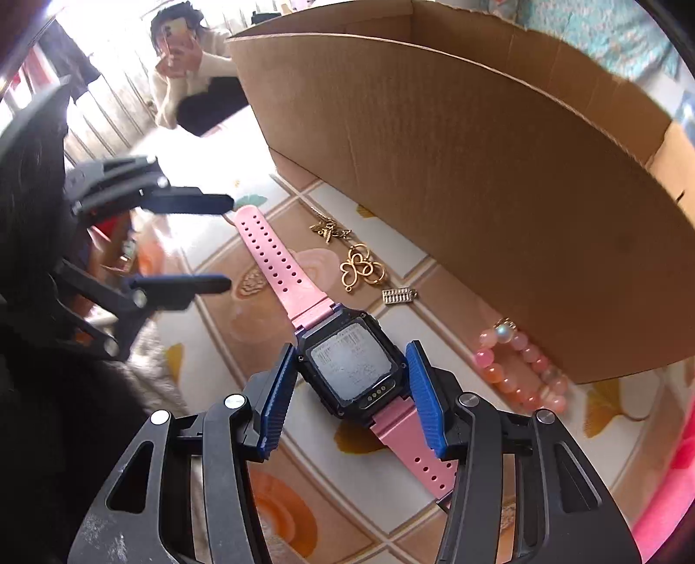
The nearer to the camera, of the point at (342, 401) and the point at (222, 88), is the point at (342, 401).
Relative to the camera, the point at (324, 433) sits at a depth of 12.6 cm.
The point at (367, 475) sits 11.3 cm from the camera.
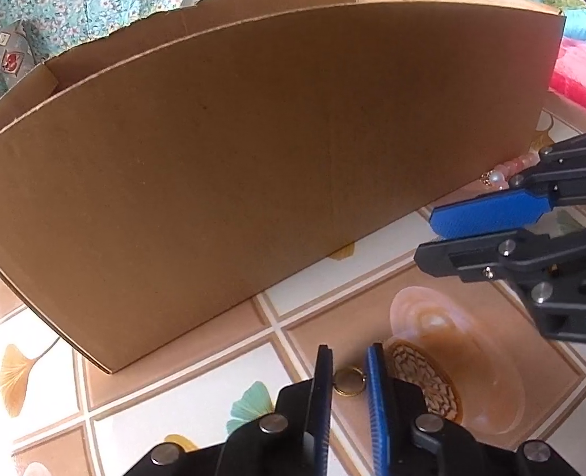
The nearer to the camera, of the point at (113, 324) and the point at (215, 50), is the point at (215, 50).
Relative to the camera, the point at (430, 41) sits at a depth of 10.4 cm.
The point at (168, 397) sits 12.3 cm from the camera.
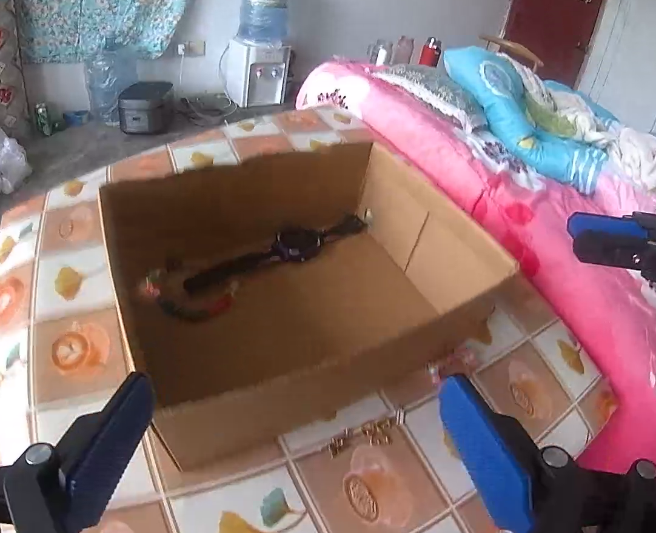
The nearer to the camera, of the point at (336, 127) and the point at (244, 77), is the point at (336, 127).
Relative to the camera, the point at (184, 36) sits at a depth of 153.7 cm.
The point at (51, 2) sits 102.3 cm from the camera.
